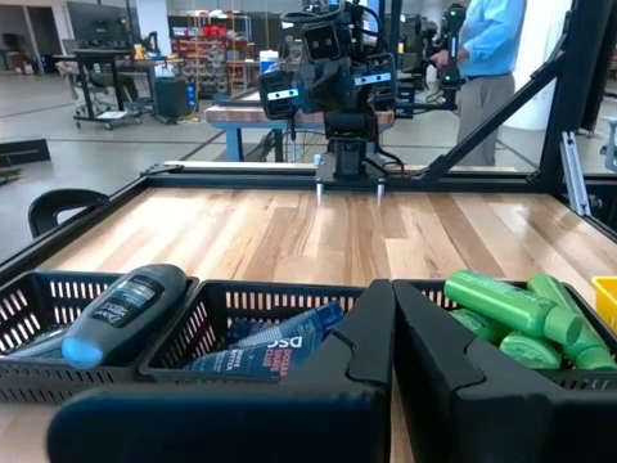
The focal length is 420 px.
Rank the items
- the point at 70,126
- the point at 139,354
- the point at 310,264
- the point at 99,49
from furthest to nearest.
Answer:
the point at 70,126, the point at 99,49, the point at 310,264, the point at 139,354

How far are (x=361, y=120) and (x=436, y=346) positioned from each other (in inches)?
25.87

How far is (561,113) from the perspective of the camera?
677mm

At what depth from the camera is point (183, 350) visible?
1.043 feet

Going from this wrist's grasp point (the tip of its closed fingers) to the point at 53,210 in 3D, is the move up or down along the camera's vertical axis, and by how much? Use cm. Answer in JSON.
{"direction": "up", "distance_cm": 5.0}

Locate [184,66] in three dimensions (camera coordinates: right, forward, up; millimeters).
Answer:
(-1298, 4570, 1747)

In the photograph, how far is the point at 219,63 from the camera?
452.5cm

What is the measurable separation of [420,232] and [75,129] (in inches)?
223.56

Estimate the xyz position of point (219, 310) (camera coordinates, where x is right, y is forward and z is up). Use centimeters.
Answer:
(-7.6, 36.8, -6.8)

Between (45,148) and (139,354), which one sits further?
(45,148)

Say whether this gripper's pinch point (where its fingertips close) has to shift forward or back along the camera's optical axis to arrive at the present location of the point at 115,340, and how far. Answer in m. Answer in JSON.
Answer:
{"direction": "forward", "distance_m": 0.170}

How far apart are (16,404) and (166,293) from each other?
0.430ft

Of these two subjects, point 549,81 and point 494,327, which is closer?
point 494,327

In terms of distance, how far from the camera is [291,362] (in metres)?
0.280

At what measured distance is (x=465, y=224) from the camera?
61.1 centimetres

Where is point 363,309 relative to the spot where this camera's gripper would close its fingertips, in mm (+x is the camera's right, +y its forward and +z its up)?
(-10, -21, 4)

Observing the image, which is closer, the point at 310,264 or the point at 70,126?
the point at 310,264

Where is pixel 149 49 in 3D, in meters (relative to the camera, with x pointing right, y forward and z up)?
(-1.638, 4.528, 1.893)

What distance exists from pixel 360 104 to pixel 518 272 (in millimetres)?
369

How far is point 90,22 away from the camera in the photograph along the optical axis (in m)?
4.307

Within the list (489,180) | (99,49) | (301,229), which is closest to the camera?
(301,229)

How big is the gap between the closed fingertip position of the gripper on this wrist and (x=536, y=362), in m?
0.213

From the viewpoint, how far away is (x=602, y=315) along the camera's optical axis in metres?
0.327

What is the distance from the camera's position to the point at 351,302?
0.352 meters

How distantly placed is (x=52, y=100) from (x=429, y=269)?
6027mm

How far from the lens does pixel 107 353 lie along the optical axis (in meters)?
0.272

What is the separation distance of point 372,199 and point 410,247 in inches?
7.71
